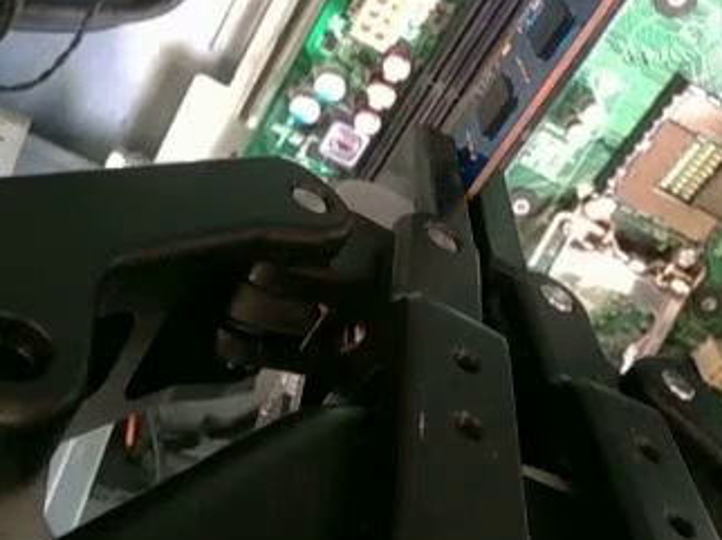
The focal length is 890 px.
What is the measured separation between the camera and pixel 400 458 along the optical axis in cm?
7.5

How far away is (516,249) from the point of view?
0.445ft

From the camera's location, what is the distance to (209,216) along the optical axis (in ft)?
0.32

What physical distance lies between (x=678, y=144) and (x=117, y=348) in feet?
0.66

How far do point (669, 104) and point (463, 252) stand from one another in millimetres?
151

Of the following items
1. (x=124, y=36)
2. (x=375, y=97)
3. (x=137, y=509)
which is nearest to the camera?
(x=137, y=509)

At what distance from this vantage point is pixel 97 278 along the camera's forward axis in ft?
0.26

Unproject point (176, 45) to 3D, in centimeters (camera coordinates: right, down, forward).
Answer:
(-5.3, -6.5, 25.6)

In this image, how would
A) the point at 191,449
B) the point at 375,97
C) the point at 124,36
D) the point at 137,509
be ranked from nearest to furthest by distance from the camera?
the point at 137,509 → the point at 375,97 → the point at 124,36 → the point at 191,449

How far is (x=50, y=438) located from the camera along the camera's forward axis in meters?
0.07

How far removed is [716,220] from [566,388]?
188 millimetres

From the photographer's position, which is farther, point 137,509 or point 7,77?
point 7,77

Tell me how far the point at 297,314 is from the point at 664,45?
17.0cm

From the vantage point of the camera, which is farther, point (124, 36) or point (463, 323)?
point (124, 36)

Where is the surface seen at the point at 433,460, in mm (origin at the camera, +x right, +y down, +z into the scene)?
(6, 16, 76)

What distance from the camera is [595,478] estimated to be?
0.09 meters

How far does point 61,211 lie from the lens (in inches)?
3.36

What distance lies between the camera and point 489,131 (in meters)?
0.16

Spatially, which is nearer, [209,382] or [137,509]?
[137,509]

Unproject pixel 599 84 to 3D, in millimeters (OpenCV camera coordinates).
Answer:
(67, -52, 244)

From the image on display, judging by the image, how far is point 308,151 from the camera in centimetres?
25.7

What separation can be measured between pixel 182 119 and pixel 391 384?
0.19m

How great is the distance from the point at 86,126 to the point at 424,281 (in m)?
0.19
